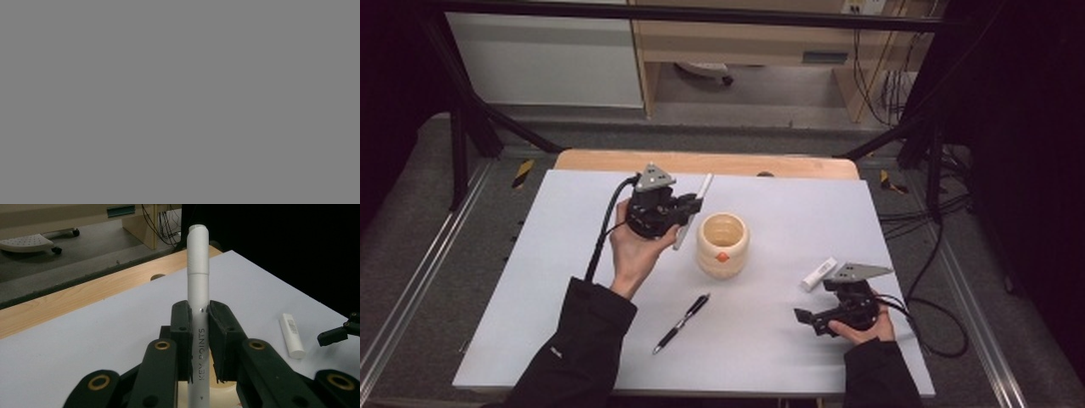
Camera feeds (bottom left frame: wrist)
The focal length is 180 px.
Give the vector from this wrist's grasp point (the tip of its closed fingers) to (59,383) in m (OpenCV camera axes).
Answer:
(-0.175, 0.098, 0.137)

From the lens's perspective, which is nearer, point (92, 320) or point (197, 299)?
point (197, 299)

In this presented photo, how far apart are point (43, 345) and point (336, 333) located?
0.463 metres

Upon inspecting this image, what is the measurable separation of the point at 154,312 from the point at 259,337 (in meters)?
0.203

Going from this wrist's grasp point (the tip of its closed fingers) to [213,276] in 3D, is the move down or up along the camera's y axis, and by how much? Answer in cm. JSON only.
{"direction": "up", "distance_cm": 8.3}

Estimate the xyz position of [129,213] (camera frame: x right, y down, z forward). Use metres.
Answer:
(-0.382, -0.694, 1.379)

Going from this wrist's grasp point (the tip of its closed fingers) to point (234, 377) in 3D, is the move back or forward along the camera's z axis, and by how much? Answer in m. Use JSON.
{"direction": "back", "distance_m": 0.038}

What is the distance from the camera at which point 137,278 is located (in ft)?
1.498

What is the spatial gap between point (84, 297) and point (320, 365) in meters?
0.466

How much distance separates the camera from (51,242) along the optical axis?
1441 mm

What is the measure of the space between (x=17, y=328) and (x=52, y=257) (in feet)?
4.661

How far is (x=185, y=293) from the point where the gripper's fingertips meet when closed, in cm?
29.3

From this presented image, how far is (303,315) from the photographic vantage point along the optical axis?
1.285 ft

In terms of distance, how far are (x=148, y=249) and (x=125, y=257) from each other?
0.249 m

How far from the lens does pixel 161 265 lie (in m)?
0.505

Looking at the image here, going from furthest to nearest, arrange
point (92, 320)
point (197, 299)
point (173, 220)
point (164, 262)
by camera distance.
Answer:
point (173, 220)
point (164, 262)
point (92, 320)
point (197, 299)

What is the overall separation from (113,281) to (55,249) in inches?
54.71

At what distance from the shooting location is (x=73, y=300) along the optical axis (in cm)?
38.5

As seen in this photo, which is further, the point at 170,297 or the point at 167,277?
the point at 167,277

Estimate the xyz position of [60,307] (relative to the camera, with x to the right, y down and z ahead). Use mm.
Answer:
(-241, 2, 369)

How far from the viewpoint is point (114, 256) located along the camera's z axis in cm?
156.2

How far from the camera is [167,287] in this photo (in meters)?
0.412

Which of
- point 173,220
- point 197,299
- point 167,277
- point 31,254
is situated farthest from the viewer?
point 173,220

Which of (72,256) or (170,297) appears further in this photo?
(72,256)

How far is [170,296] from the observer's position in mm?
394

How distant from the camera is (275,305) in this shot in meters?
0.406

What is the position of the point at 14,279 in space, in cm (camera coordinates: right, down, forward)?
(-113.9, -18.5, 125.9)
